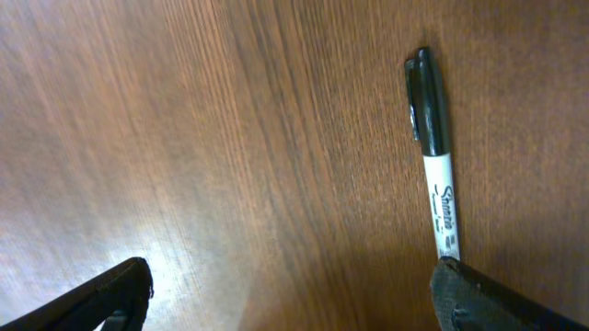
Query: For the next grasp on the pen, shift left or shift right? Answer in a sentence.
Result: Horizontally, the pen is offset from the gripper to the right.
Query: Seen from my wrist camera, is the pen above or below my line, and how far, in millimetres? Answer in a sentence.
Result: Relative to where the jaws point in the wrist view, the pen is 50 mm up.
Query: How far forward until the jaws are level with the pen, in millimetres? Answer in a sentence.
Result: Along the tool axis, the pen sits beyond the tool tip by 72 mm.
